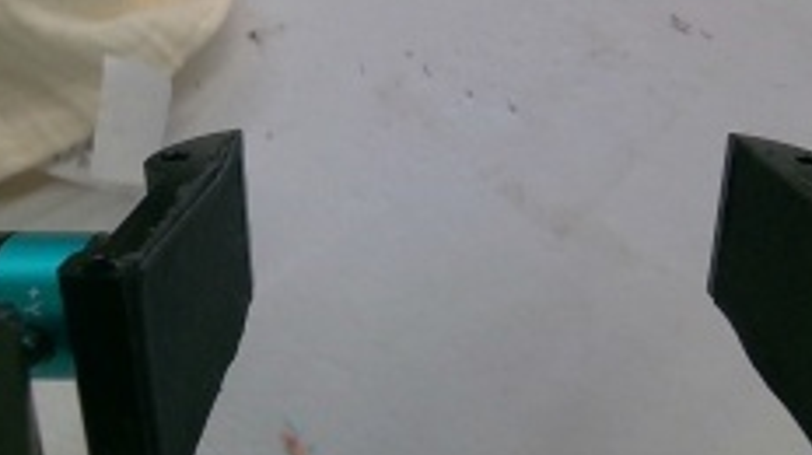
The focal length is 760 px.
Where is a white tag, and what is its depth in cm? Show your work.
Location: (103, 162)
Endpoints: (93, 182), (151, 66)
Apparent size = √((151 - 93)² + (182 - 66)²) = 130 px
Real size ≈ 3.4 cm
Distance from the camera = focal length × real size / apparent size = 760 × 3.4 / 130 = 19.9 cm
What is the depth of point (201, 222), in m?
0.084
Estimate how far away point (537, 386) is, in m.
0.178
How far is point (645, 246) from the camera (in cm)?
20.4
